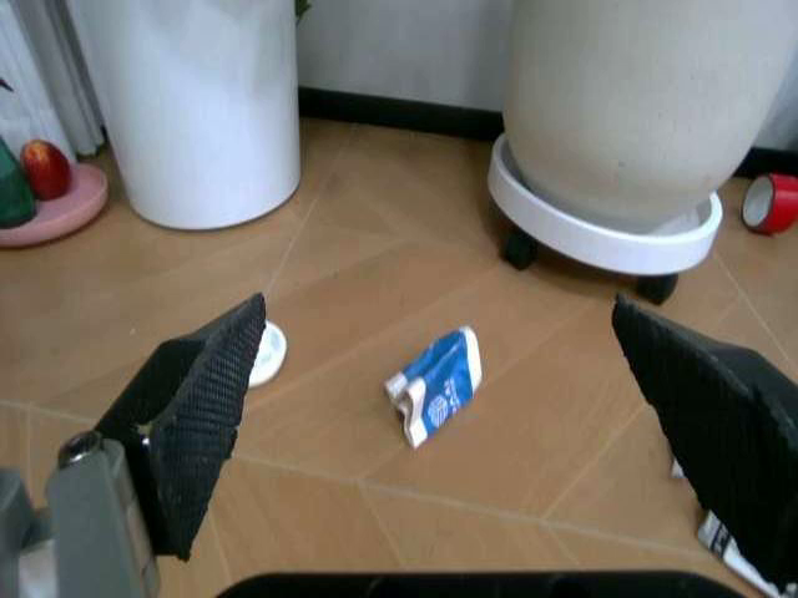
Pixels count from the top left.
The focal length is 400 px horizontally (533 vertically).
Tip to tip, the wrapper at column 437, row 386 measures about 119 millimetres.
Checking the red tape roll at column 772, row 201 against the wrapper at column 437, row 386, the one with less depth is the wrapper.
Measured point to point, the wrapper at column 437, row 386 and the red tape roll at column 772, row 201 are 795 millimetres apart.
